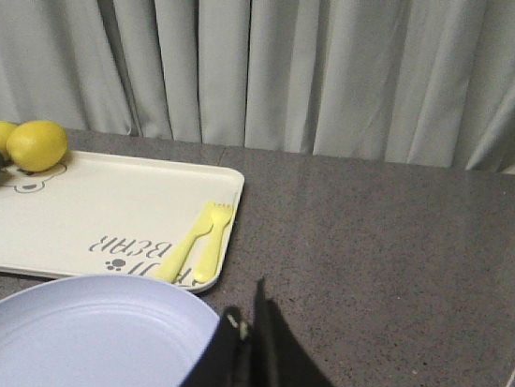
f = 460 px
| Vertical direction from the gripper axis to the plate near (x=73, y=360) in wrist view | down |
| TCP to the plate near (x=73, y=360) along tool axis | 8.1 in |
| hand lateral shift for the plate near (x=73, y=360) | left: 5.5 in |
